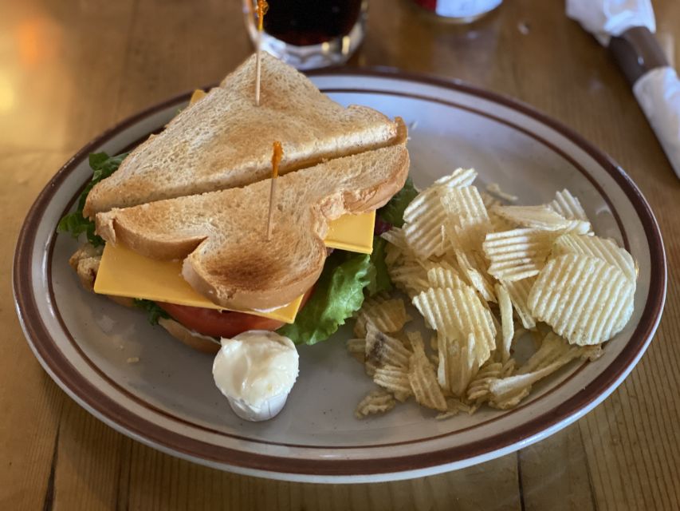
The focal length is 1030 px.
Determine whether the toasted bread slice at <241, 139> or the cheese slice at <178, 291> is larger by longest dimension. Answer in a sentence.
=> my pick is the toasted bread slice
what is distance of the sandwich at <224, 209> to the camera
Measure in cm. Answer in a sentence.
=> Its depth is about 46.8 centimeters.
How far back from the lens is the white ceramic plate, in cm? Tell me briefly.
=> Estimated at 46.6 centimeters.
